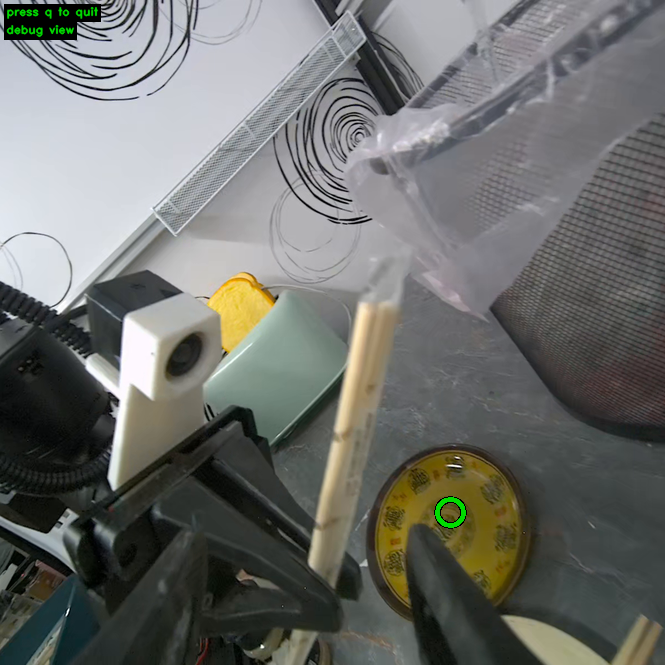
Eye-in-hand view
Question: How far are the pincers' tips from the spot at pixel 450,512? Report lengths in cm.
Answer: Approx. 29.5 centimeters.

